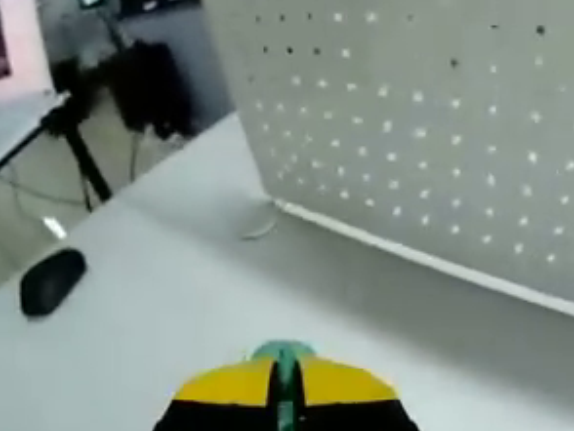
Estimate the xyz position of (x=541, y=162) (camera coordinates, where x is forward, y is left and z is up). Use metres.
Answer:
(0.212, -0.152, 0.027)

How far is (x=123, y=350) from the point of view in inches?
13.35

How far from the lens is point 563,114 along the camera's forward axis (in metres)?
0.184

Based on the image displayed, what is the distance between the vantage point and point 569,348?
0.781ft

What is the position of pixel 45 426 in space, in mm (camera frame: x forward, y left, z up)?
(281, 205, -190)

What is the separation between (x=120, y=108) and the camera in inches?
103.61

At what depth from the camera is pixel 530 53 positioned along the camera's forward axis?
0.581 ft

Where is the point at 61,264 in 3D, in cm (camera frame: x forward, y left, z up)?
(41.6, 25.2, -6.1)

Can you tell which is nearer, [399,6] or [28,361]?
[399,6]

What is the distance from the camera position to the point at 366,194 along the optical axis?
0.339 meters

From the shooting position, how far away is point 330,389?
0.303 feet

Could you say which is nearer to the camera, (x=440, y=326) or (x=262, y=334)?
(x=440, y=326)

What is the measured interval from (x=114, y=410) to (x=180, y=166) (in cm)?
36.2

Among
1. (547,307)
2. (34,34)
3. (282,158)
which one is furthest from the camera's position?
(34,34)

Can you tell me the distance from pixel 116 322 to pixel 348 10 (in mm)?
335

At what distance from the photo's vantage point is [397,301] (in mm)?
319

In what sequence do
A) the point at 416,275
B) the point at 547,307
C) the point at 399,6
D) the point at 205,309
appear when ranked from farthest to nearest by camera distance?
the point at 205,309 > the point at 416,275 > the point at 547,307 > the point at 399,6

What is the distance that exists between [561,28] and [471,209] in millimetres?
145

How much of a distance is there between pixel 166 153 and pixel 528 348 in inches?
93.77

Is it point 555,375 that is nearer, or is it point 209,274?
point 555,375

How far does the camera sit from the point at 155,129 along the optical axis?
2599mm

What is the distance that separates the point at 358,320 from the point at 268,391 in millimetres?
236

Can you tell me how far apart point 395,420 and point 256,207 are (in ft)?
1.274
